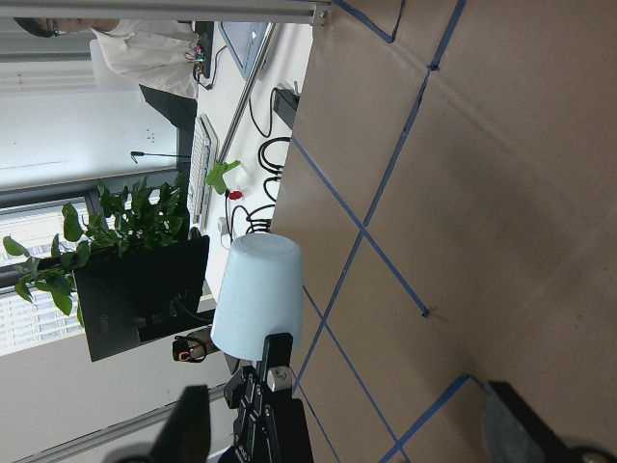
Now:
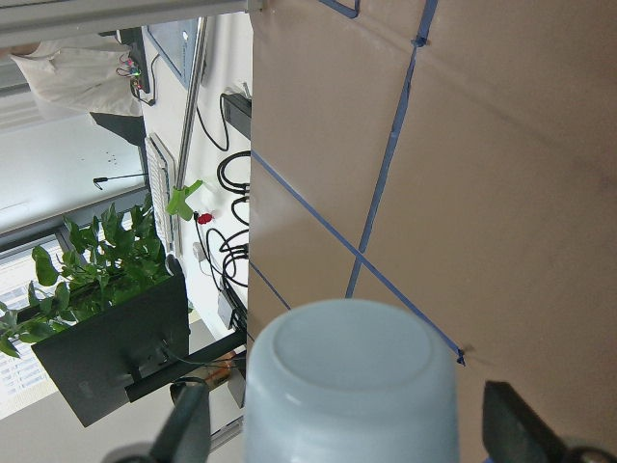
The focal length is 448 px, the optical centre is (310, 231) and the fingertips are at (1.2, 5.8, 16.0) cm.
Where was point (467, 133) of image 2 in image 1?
[454, 137]
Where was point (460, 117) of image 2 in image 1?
[451, 125]
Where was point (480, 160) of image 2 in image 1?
[460, 159]
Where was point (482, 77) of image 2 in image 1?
[470, 98]
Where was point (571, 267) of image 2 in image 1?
[510, 242]
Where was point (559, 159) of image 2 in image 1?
[511, 162]
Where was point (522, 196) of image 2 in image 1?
[484, 188]
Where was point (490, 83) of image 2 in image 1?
[475, 102]
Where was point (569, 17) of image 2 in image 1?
[529, 64]
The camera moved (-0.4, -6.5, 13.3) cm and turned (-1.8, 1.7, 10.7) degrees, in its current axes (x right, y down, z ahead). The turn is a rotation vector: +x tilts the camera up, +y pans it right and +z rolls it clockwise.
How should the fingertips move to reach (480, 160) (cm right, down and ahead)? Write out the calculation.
Same point in image 1: (460, 159)
Lens distortion: small
With the camera's turn undone = (460, 159) rotated by (1.8, -1.7, -10.7) degrees = (429, 120)
Parallax in x = 429 - 480 = -51 px
Pixels from centre = 429 - 310 = 119 px
Depth = (focal length * move right - pixels from centre * move ahead) / parallax = (448 * (-0.4) - 119 * 13.3) / (-51) = (-179.2 - 1582.7) / (-51) = -1761.9 / (-51) = 34.5 cm
Right of the camera = (x - centre x) * depth / focal length = (480 - 310) * 34.5 / 448 = 13.1 cm
Down from the camera = (y - centre y) * depth / focal length = (160 - 231) * 34.5 / 448 = -5.5 cm
Offset = (right, down, depth) - fingertips = (13.1, -5.5, 34.5) - (1.2, 5.8, 16.0) = (11.9, -11.3, 18.5) cm
Between the fingers? no
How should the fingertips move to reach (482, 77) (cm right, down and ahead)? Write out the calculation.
Same point in image 1: (470, 98)
Lens distortion: small
With the camera's turn undone = (470, 98) rotated by (1.8, -1.7, -10.7) degrees = (428, 58)
Parallax in x = 428 - 482 = -54 px
Pixels from centre = 428 - 310 = 118 px
Depth = (focal length * move right - pixels from centre * move ahead) / parallax = (448 * (-0.4) - 118 * 13.3) / (-54) = (-179.2 - 1569.4) / (-54) = -1748.6 / (-54) = 32.4 cm
Right of the camera = (x - centre x) * depth / focal length = (482 - 310) * 32.4 / 448 = 12.4 cm
Down from the camera = (y - centre y) * depth / focal length = (77 - 231) * 32.4 / 448 = -11.1 cm
Offset = (right, down, depth) - fingertips = (12.4, -11.1, 32.4) - (1.2, 5.8, 16.0) = (11.2, -16.9, 16.4) cm
Between the fingers? no
